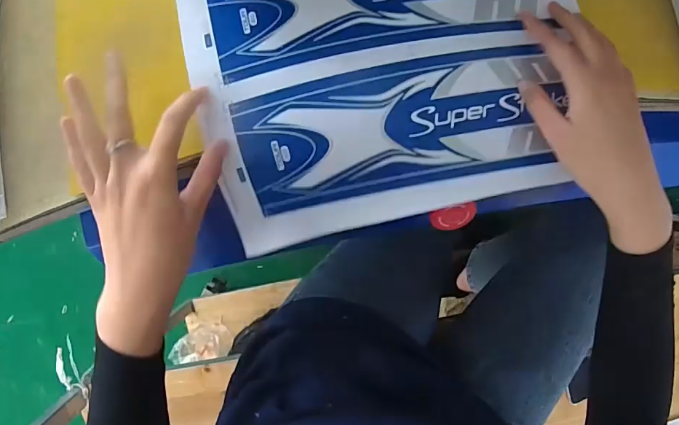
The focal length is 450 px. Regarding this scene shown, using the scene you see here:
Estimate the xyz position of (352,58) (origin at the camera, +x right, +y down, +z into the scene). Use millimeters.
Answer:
(8, -110, 306)

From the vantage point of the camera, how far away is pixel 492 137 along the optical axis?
1.032ft

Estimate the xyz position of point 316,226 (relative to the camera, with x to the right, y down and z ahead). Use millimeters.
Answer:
(-17, 10, 339)

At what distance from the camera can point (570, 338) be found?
1.524ft

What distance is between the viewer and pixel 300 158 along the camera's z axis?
316 mm

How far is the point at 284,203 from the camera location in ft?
1.10

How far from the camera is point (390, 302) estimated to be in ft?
1.58

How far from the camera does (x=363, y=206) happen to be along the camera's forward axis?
1.107 ft

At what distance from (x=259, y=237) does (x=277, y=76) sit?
0.12 m

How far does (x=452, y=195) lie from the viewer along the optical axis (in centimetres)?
33.5

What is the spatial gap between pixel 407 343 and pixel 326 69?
31.4 centimetres

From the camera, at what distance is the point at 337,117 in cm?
30.9

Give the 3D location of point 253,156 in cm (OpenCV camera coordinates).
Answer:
(-6.1, -4.1, 31.4)

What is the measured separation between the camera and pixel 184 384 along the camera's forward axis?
1.957ft
